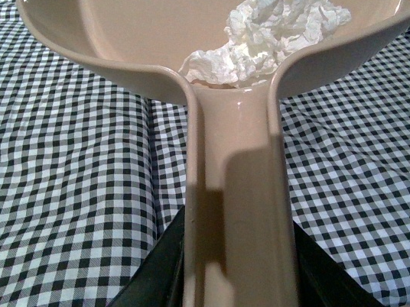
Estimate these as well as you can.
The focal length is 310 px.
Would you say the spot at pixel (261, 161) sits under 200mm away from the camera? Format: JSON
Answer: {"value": true}
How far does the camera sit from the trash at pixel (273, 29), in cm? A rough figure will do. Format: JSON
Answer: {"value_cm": 14}
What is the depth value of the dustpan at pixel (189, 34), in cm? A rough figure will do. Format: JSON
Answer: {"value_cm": 17}
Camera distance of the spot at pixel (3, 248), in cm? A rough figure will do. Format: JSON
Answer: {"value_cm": 33}
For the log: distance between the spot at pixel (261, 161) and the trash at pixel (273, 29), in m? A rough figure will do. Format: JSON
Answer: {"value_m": 0.08}
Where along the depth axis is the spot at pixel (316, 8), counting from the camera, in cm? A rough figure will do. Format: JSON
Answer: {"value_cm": 15}
